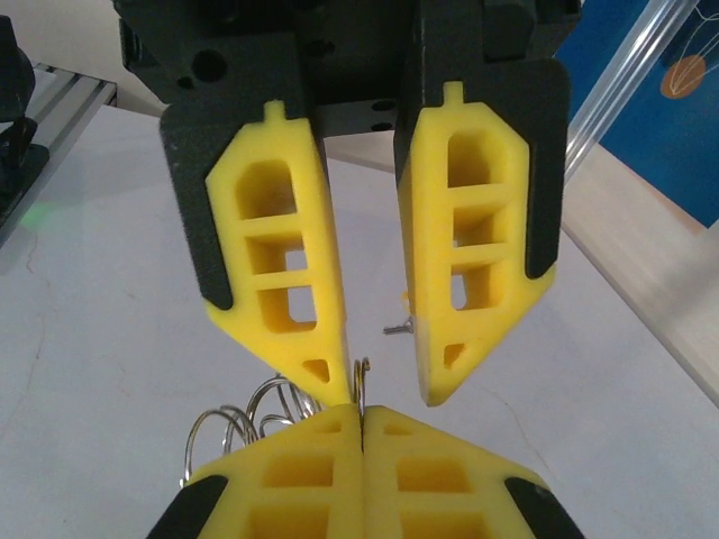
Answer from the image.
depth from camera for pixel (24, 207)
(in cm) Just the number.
36.9
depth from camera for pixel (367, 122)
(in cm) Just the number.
12.5
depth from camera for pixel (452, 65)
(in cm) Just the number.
7.5
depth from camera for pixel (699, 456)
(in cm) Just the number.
41.7
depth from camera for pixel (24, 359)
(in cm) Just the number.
27.1
